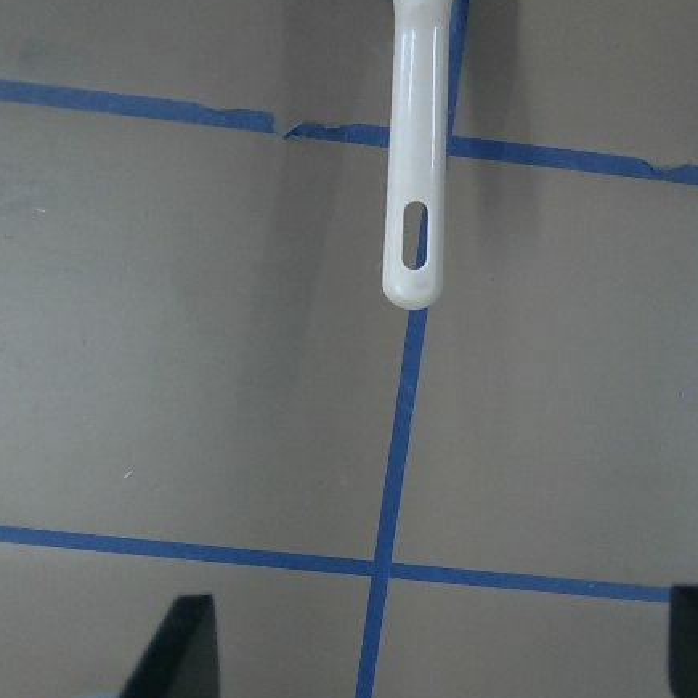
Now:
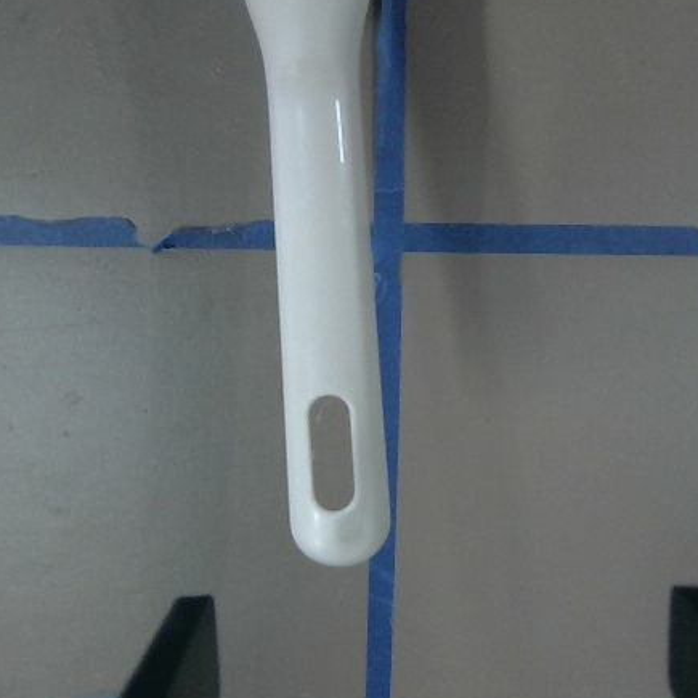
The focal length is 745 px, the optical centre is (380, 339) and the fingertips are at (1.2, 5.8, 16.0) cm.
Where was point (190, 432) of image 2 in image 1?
[289, 267]
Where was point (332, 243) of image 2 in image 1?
[427, 116]
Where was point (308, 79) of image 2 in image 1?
[421, 20]
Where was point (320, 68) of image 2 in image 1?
[429, 14]
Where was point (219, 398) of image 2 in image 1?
[312, 244]
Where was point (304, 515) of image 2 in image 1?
[393, 270]
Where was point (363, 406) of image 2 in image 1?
[436, 211]
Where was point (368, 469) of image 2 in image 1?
[435, 248]
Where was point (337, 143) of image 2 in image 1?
[434, 60]
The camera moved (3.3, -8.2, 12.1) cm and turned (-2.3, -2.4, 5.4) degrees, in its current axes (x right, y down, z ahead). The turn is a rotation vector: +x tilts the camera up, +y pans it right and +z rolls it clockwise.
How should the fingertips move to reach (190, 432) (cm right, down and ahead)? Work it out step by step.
In image 1: (289, 267)
Lens distortion: small
Without the rotation = (289, 267) rotated by (2.3, 2.4, -5.4) degrees = (312, 245)
Parallax in y = 245 − 432 = -187 px
Pixels from centre = 245 − 339 = -94 px
Depth = (focal length × move down − pixels from centre × move ahead) / parallax = (745 × (-8.2) − (-94) × 12.1) / (-187) = (-6109 − (-1137.4)) / (-187) = -4971.6 / (-187) = 26.6 cm
Right of the camera = (x − centre x) × depth / focal length = (190 − 380) × 26.6 / 745 = -6.8 cm
Down from the camera = (y − centre y) × depth / focal length = (432 − 339) × 26.6 / 745 = 3.3 cm
Offset = (right, down, depth) − fingertips = (-6.8, 3.3, 26.6) − (1.2, 5.8, 16.0) = (-8.0, -2.5, 10.6) cm
Between the fingers? no
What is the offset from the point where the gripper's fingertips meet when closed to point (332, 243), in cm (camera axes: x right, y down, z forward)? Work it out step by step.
In image 1: (427, 116)
Lens distortion: small
Without the rotation = (427, 116) rotated by (2.3, 2.4, -5.4) degrees = (436, 77)
Parallax in y = 77 − 243 = -166 px
Pixels from centre = 77 − 339 = -262 px
Depth = (focal length × move down − pixels from centre × move ahead) / parallax = (745 × (-8.2) − (-262) × 12.1) / (-166) = (-6109 − (-3170.2)) / (-166) = -2938.8 / (-166) = 17.7 cm
Right of the camera = (x − centre x) × depth / focal length = (332 − 380) × 17.7 / 745 = -1.1 cm
Down from the camera = (y − centre y) × depth / focal length = (243 − 339) × 17.7 / 745 = -2.3 cm
Offset = (right, down, depth) − fingertips = (-1.1, -2.3, 17.7) − (1.2, 5.8, 16.0) = (-2.3, -8.1, 1.7) cm
Between the fingers? no
